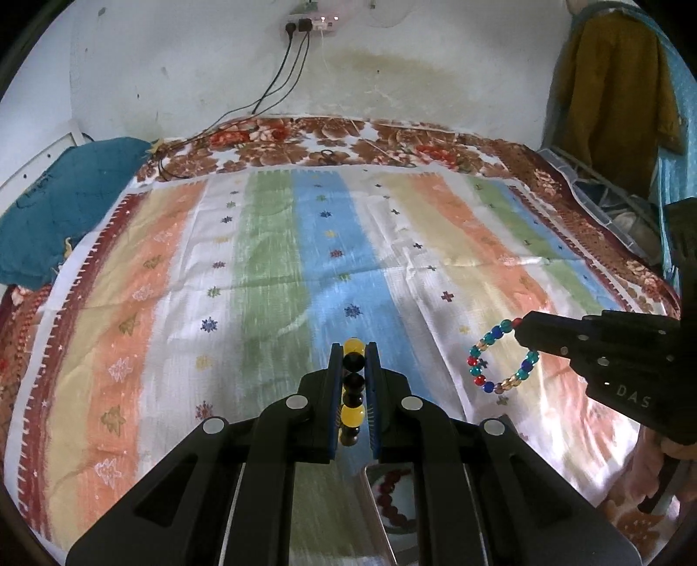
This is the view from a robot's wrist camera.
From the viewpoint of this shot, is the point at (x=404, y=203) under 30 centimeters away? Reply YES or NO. NO
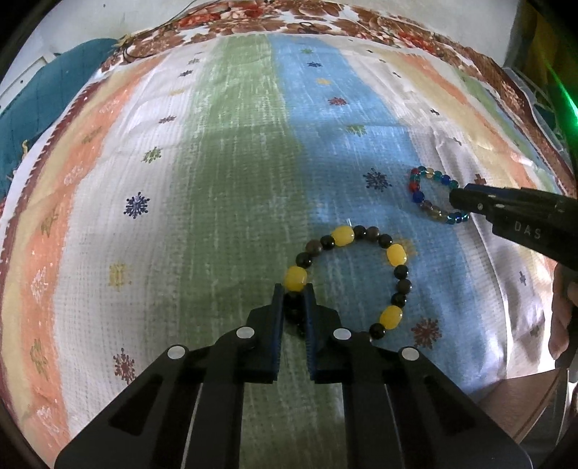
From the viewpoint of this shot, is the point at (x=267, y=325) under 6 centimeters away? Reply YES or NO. NO
